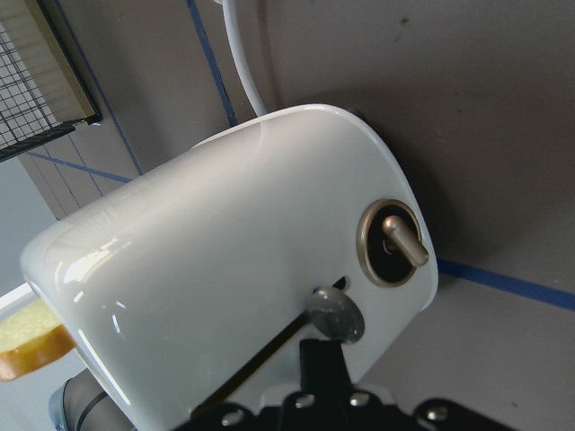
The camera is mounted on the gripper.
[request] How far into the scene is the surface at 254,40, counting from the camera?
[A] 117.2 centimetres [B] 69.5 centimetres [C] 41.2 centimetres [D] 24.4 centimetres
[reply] D
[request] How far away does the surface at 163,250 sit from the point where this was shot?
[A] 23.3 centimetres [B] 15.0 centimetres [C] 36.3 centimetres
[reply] B
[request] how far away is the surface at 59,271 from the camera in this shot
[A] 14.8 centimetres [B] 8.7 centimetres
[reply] A
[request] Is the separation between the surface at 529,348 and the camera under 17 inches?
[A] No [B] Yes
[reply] B
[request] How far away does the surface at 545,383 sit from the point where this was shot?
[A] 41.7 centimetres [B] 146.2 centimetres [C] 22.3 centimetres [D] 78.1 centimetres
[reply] C
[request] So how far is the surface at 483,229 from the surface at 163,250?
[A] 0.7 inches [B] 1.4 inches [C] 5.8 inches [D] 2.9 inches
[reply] C
